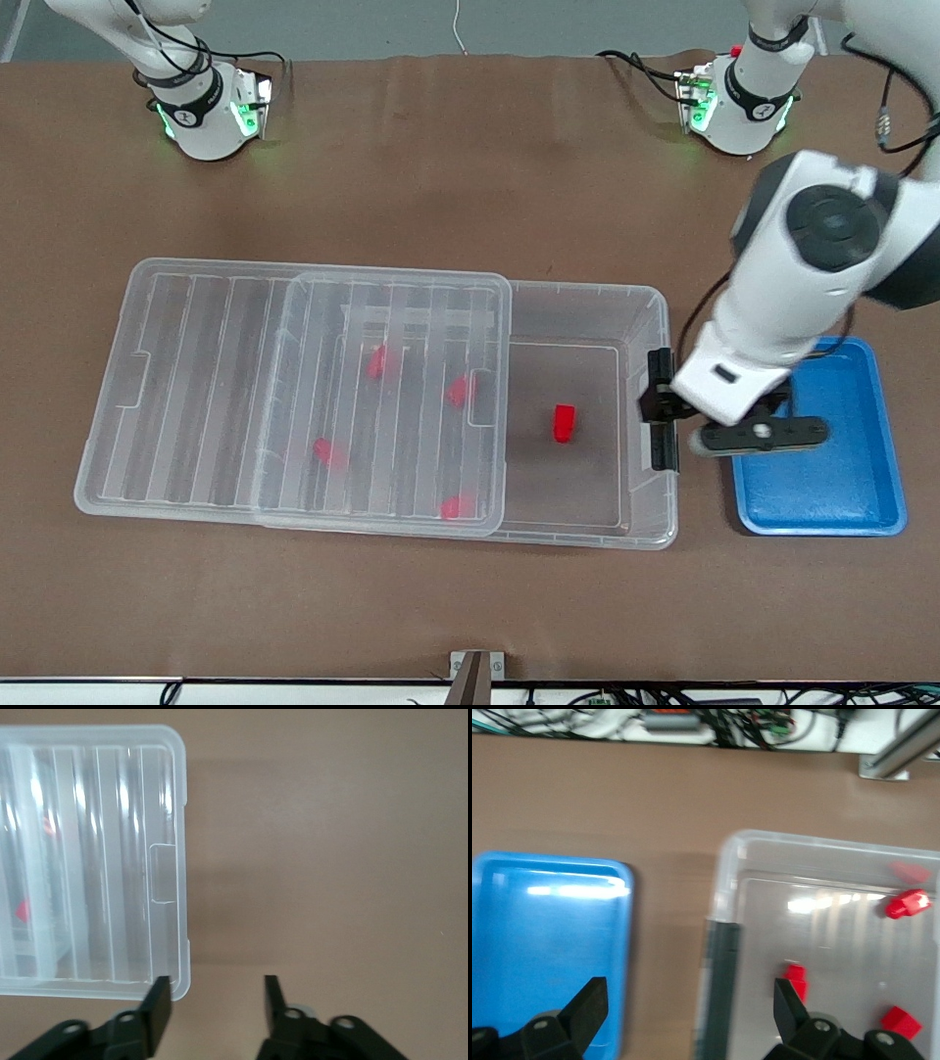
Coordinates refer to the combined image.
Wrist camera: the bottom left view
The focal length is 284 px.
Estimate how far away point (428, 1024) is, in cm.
62.2
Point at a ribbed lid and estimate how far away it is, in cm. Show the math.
Pixel: (95, 855)
Endpoints: (95, 726), (95, 998)
Apparent size = 998 - 726 = 272 px
Actual size ~ 40.2 cm
Distance from the camera = focal length * actual size / apparent size = 284 * 40.2 / 272 = 42.0 cm
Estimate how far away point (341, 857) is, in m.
0.562
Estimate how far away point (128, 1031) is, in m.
0.105
